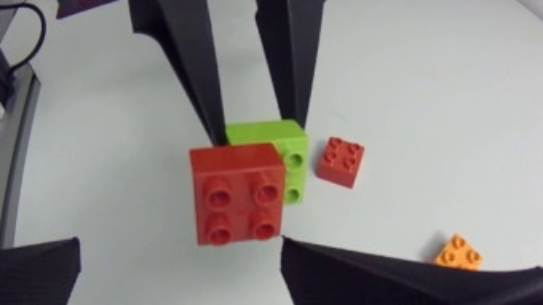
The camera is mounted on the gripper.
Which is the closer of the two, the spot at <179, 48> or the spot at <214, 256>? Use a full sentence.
Weighing the spot at <179, 48> against the spot at <214, 256> for camera distance, the nearer is the spot at <179, 48>.
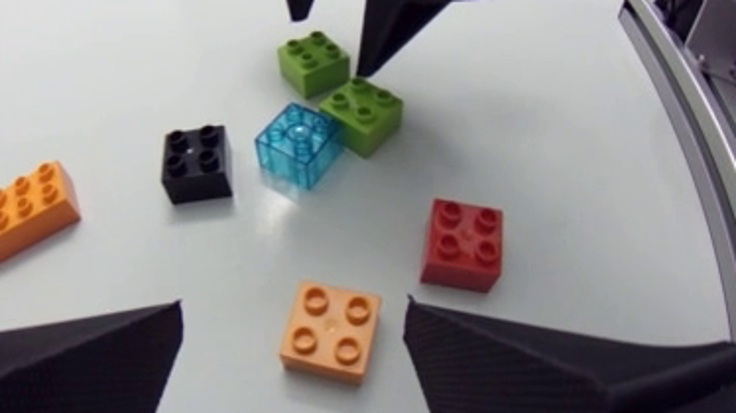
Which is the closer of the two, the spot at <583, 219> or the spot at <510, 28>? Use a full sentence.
Weighing the spot at <583, 219> against the spot at <510, 28> for camera distance, the nearer is the spot at <583, 219>.
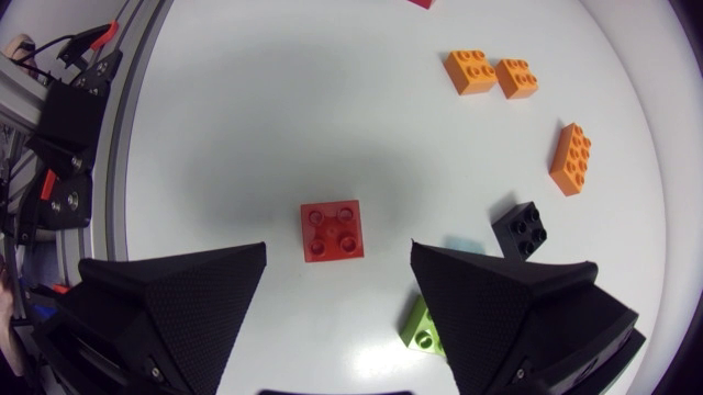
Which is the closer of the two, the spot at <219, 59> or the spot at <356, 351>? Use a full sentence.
Weighing the spot at <219, 59> against the spot at <356, 351> for camera distance, the nearer is the spot at <356, 351>.
